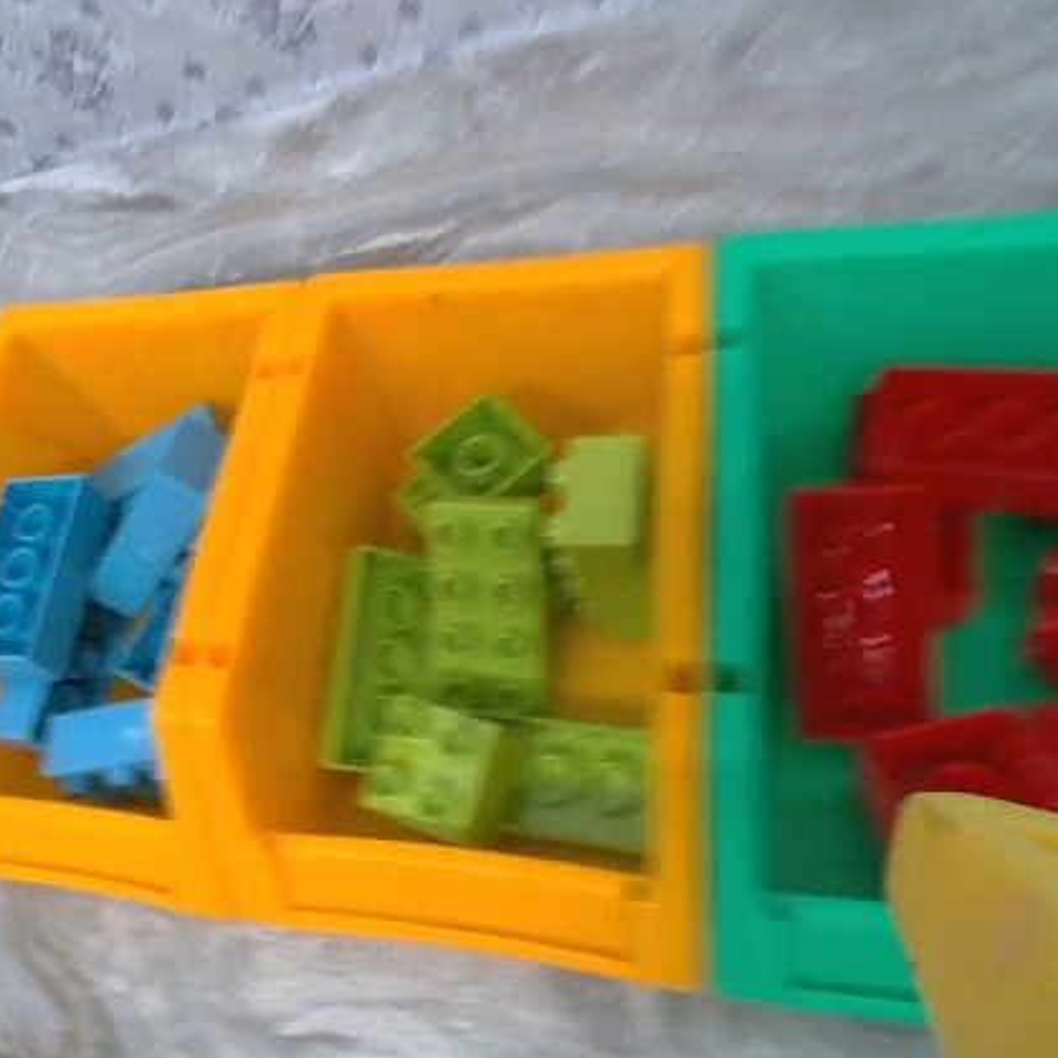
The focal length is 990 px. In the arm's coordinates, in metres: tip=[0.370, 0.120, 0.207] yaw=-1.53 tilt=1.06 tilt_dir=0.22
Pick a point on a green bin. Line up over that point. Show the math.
Green bin: at (747, 631)
Spot straight below the gripper: (674, 1023)
Offset right in the image ≈ 0.035 m
Offset up in the image ≈ 0.066 m
Image right, in the arm's axes = (cos(yaw), sin(yaw)) = (cos(-1.53), sin(-1.53)) = (0.041, -0.999)
Image up, in the arm's axes = (-sin(yaw), cos(yaw)) = (0.999, 0.041)
Move = offset right · image right + offset up · image up = 0.035 · (0.041, -0.999) + 0.066 · (0.999, 0.041) = (0.067, -0.032) m
Goal = tip + move = (0.370, 0.120) + (0.067, -0.032) = (0.437, 0.088) m
Length of the move = √(0.067² + (-0.032)²) = 0.074 m
Lined up before the move (within 0.02 m)? 0.074 ≥ 0.02, so no
